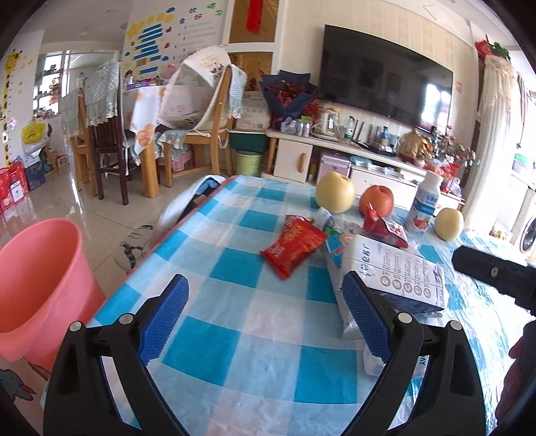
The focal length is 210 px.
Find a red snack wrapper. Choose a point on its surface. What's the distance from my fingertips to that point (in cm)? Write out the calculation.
Where the fingertips would meet: at (264, 272), depth ≈ 13.1 cm
Red snack wrapper: at (293, 249), depth ≈ 24.9 cm
Forward = object depth - fingertip depth = 24.9 - 13.1 = 11.8 cm
Right of the fingertips ≈ 3.6 cm
Down from the fingertips ≈ 0.3 cm
Total distance = sqrt(forward^2 + right^2 + down^2) = sqrt(11.8^2 + 3.6^2 + 0.3^2) = 12.3 cm
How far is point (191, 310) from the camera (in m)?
0.181
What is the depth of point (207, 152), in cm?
188.6
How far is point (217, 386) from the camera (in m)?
0.120
